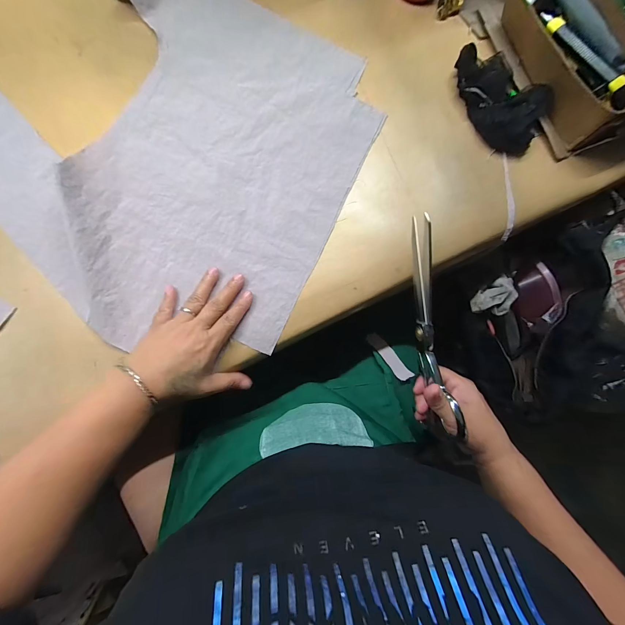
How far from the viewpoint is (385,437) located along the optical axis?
336mm

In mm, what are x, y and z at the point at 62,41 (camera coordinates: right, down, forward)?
(-303, -329, 348)

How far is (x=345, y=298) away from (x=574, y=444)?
5.822 ft

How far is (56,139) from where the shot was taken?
330mm

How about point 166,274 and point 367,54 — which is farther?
point 367,54

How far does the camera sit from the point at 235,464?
292 millimetres

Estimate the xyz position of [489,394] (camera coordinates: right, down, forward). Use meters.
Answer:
(0.299, 0.139, 0.485)

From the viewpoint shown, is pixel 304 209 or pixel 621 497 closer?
pixel 304 209

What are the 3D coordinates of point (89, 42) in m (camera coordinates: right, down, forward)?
(-0.274, -0.331, 0.352)

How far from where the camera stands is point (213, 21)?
0.363 m

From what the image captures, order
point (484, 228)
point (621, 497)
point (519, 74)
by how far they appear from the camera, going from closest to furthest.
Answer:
point (484, 228), point (519, 74), point (621, 497)

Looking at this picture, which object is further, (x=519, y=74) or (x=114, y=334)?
(x=519, y=74)

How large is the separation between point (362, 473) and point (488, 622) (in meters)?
0.095

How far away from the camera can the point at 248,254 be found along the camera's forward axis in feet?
1.090

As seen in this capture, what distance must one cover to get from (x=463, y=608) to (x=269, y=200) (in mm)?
370

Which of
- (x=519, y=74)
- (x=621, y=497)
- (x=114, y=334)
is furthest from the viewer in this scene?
(x=621, y=497)

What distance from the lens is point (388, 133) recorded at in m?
0.372

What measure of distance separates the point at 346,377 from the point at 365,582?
10.71 inches

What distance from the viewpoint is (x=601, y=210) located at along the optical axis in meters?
0.447

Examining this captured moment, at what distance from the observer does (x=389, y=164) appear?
1.206 feet

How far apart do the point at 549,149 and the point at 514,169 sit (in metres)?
0.059

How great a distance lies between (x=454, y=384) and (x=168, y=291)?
327 mm

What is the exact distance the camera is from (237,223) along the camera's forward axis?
33.5 cm
